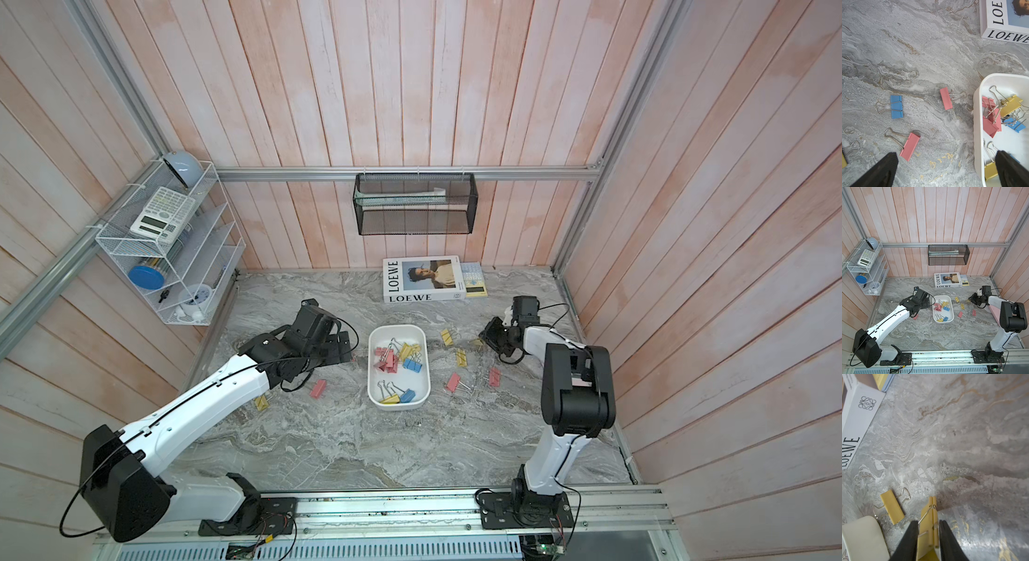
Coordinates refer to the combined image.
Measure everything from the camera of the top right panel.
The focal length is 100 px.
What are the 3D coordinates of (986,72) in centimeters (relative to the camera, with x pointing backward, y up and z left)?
(-29.2, 5.6, -14.9)

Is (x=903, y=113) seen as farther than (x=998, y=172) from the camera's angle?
Yes

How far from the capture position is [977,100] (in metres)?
0.228

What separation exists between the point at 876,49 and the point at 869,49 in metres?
0.016

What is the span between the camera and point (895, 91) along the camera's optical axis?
0.275m

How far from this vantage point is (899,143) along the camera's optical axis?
0.821 feet

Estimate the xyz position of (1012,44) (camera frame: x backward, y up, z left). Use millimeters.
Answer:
(-312, 147, -248)

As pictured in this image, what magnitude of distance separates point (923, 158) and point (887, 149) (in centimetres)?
8.4

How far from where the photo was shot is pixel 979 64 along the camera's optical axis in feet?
0.970

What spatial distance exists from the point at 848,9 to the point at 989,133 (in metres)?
0.469

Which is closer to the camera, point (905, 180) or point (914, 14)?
point (905, 180)

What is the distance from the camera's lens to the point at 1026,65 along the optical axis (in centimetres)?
30.0

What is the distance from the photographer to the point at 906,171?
0.783 ft

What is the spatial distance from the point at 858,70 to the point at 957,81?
0.250 metres

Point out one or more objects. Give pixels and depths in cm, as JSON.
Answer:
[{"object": "white storage box", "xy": [977, 129], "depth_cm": 21.7}]

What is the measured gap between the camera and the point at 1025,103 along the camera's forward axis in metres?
0.249

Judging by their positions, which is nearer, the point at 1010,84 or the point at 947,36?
the point at 1010,84

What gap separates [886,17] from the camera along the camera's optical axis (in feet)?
1.036
